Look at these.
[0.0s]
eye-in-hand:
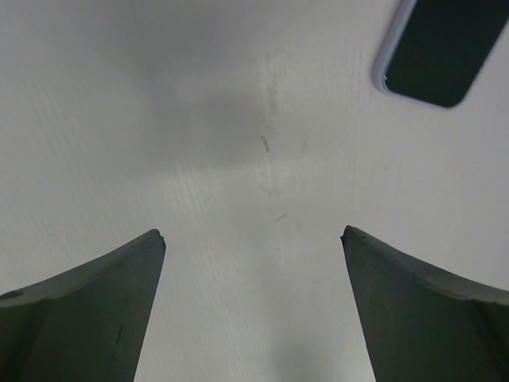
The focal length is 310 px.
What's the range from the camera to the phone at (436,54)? 8.3 inches.
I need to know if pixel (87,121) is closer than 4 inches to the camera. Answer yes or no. No.
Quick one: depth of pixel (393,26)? 8.0 inches.
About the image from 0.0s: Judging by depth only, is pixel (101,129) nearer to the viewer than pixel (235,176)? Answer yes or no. Yes.
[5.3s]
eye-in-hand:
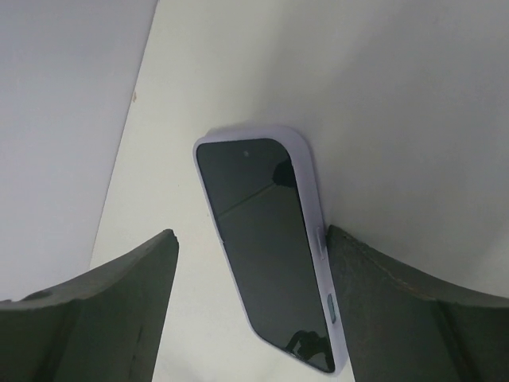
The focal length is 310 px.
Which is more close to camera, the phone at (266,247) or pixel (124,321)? Pixel (124,321).
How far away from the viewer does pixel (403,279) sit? 3.2 inches.
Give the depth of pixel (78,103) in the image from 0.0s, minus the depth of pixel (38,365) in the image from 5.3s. 5.5 inches.
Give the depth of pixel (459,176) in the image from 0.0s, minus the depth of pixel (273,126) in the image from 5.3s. 4.9 inches.
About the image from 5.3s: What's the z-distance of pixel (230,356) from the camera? 12.0 inches.
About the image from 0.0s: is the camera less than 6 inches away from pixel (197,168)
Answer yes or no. No.
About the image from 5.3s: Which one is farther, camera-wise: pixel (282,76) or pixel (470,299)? Pixel (282,76).
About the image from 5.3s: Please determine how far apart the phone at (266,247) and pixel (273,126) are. 2.6 inches.
